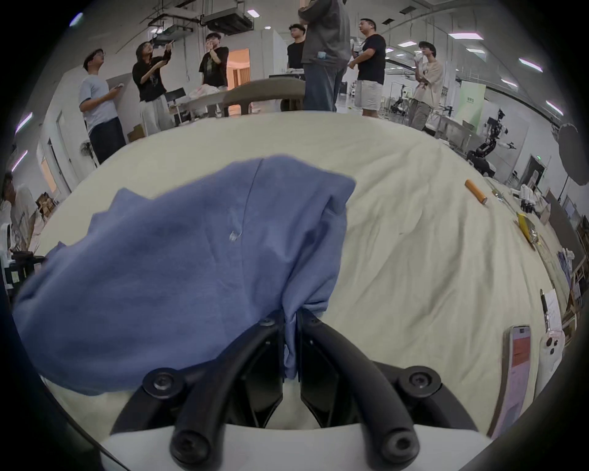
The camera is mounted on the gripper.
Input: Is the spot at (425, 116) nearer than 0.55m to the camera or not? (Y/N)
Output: N
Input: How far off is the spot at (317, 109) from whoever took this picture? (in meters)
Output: 1.090
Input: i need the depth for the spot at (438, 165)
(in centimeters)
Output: 32.6
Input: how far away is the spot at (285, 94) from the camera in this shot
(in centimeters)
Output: 81.2
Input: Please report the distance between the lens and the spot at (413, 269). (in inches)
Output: 5.7
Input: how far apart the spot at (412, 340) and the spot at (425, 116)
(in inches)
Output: 96.7
